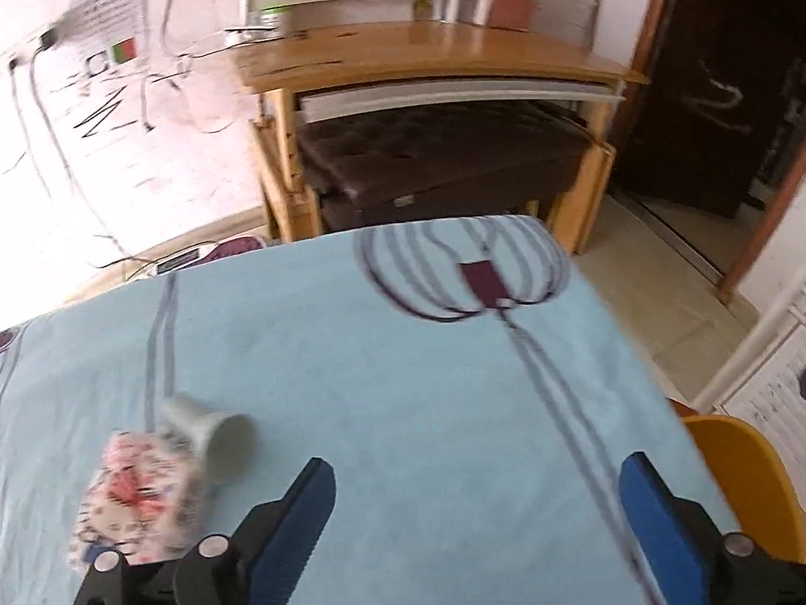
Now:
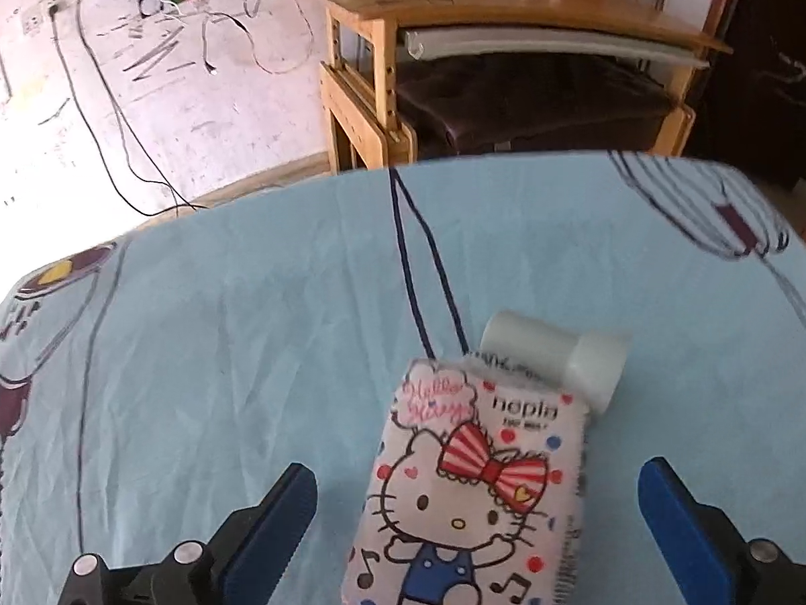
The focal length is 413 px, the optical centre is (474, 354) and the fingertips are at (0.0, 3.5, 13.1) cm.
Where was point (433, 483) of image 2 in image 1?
[105, 501]
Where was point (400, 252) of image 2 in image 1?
[151, 346]
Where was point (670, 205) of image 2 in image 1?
[395, 275]
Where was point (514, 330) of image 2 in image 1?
[177, 407]
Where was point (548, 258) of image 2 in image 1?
[244, 344]
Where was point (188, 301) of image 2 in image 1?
[46, 378]
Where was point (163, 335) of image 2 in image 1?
[31, 403]
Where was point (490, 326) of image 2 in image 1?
[165, 405]
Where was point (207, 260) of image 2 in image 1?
[61, 349]
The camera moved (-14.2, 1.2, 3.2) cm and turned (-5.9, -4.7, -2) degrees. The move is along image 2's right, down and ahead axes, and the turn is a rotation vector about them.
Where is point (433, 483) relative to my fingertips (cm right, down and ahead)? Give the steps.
Same point in image 1: (105, 501)
Lens distortion: too large to triangulate
Estimated depth ≈ 10.3 cm
Right of the camera = (x - centre x) * depth / focal length = (433 - 474) * 10.3 / 413 = -1.0 cm
Down from the camera = (y - centre y) * depth / focal length = (483 - 354) * 10.3 / 413 = 3.2 cm
Offset = (right, down, depth) - fingertips = (-1.0, 3.2, 10.3) - (0.0, 3.5, 13.1) = (-1.0, -0.3, -2.8) cm
Between the fingers? maybe
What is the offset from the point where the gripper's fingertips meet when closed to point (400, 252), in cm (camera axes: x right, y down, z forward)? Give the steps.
Same point in image 1: (151, 346)
Lens distortion: too large to triangulate
Estimated depth ≈ 17.0 cm
Right of the camera = (x - centre x) * depth / focal length = (400 - 474) * 17.0 / 413 = -3.0 cm
Down from the camera = (y - centre y) * depth / focal length = (252 - 354) * 17.0 / 413 = -4.2 cm
Offset = (right, down, depth) - fingertips = (-3.0, -4.2, 17.0) - (0.0, 3.5, 13.1) = (-3.0, -7.7, 3.9) cm
Between the fingers? no
